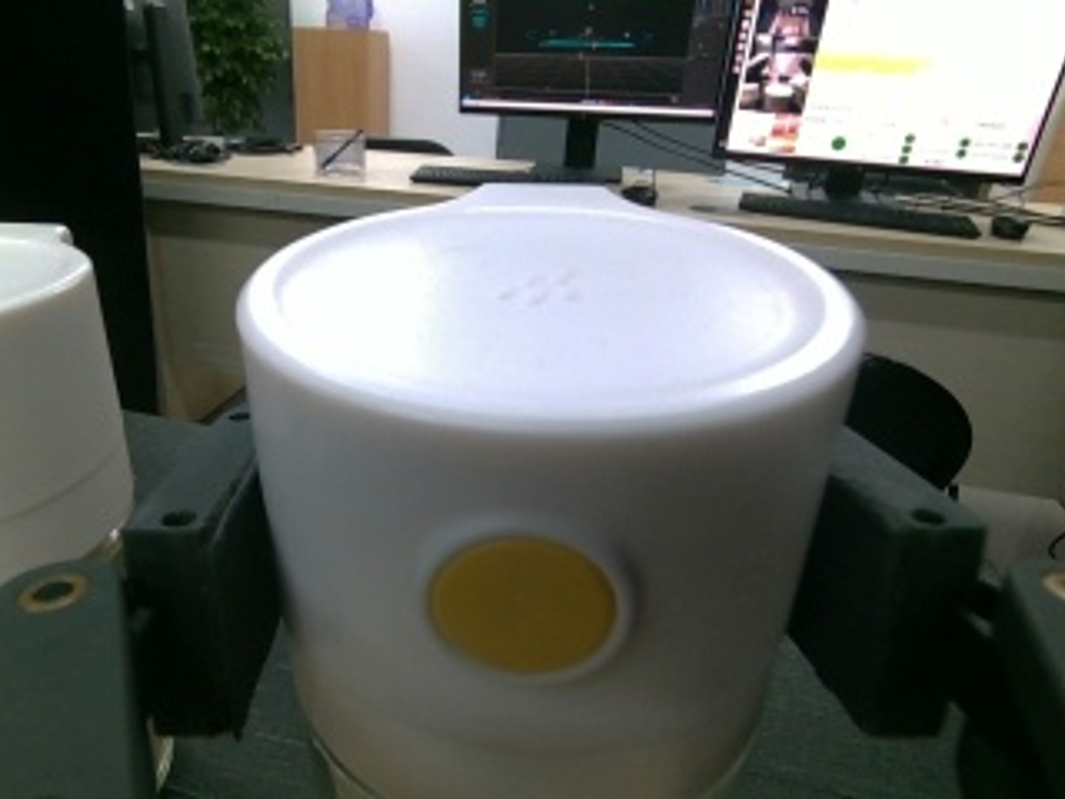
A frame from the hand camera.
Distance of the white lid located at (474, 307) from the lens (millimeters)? 68
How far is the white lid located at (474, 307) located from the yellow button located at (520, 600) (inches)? 1
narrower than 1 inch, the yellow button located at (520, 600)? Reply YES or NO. YES
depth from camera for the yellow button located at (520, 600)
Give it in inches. 2
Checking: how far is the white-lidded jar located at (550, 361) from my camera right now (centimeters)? 6
